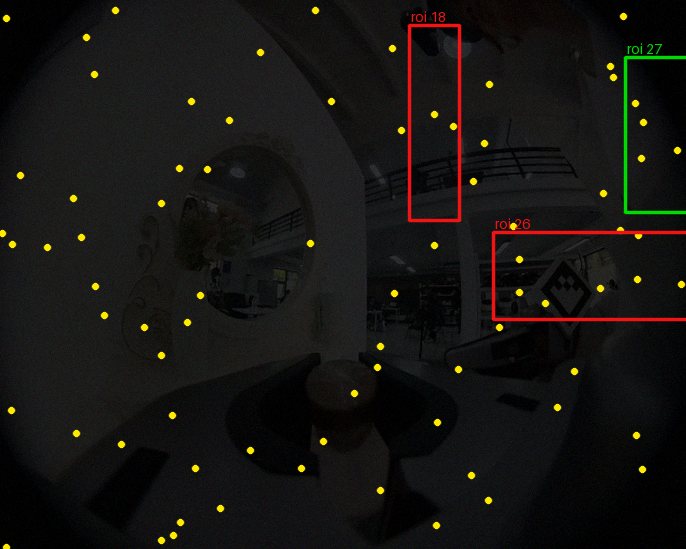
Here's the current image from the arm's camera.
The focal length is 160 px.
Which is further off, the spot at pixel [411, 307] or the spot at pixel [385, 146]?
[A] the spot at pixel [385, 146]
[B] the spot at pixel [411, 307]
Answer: [B] the spot at pixel [411, 307]
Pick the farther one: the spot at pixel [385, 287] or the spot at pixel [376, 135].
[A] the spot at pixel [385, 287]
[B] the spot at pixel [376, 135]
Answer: [A] the spot at pixel [385, 287]
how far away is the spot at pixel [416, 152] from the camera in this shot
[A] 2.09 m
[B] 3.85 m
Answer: [B] 3.85 m
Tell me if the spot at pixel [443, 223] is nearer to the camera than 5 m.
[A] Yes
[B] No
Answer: [A] Yes
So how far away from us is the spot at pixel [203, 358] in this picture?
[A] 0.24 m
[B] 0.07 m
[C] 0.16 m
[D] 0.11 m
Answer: [A] 0.24 m
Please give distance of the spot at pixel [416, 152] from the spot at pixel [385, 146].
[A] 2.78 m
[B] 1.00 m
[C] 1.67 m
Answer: [B] 1.00 m
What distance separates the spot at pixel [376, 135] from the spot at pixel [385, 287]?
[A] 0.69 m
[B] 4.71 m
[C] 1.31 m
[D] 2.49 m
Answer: [B] 4.71 m
